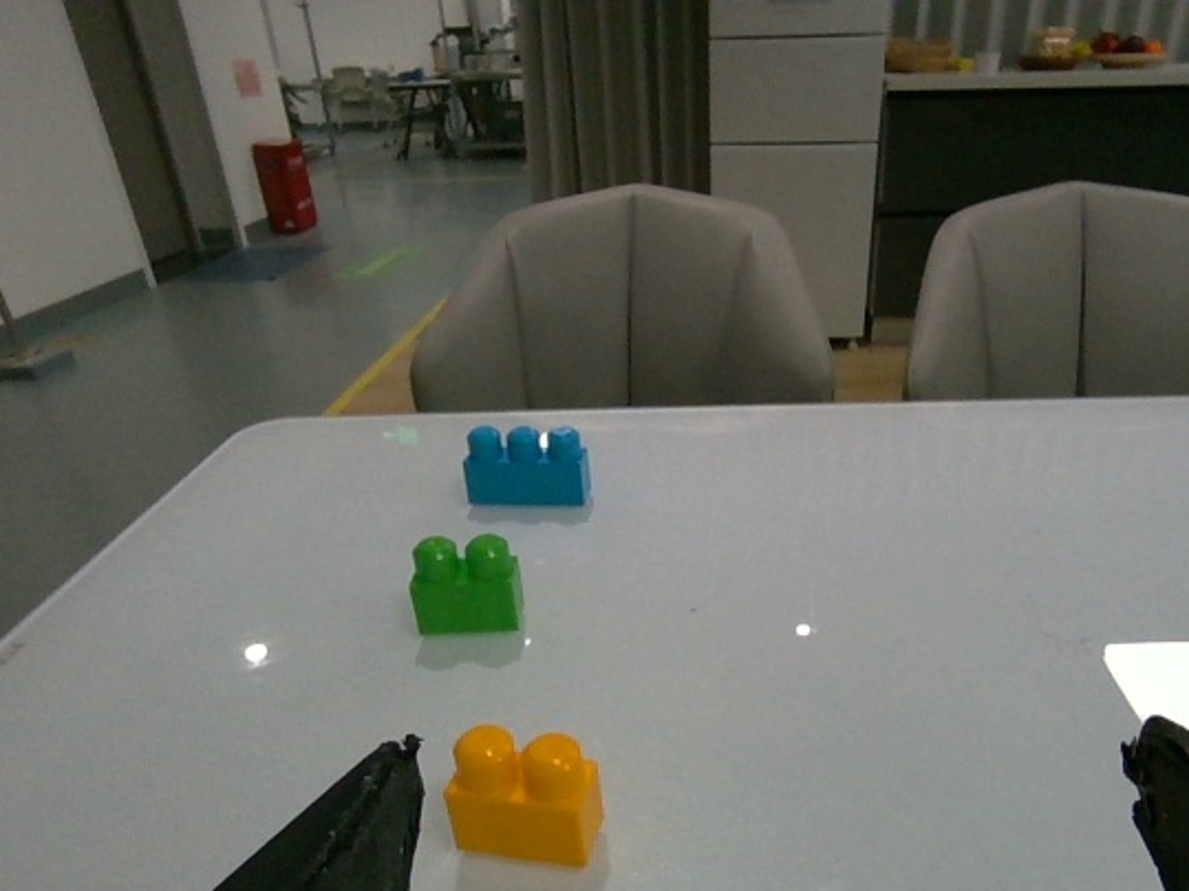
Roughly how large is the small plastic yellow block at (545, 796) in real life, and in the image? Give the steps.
Actual span ≈ 6.8 cm
Opposite edges: (450, 783), (601, 804)
Apparent span = sqrt((601 - 450)^2 + (804 - 783)^2) = 152 px
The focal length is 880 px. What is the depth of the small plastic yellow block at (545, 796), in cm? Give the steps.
Depth = focal length * actual span / apparent span = 880 * 6.8 / 152 = 39.4 cm
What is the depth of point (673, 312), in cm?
103.8
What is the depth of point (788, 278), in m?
0.99
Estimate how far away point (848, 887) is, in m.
0.39
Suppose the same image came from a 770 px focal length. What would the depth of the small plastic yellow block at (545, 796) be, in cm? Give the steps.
Depth = focal length * actual span / apparent span = 770 * 6.8 / 152 = 34.4 cm
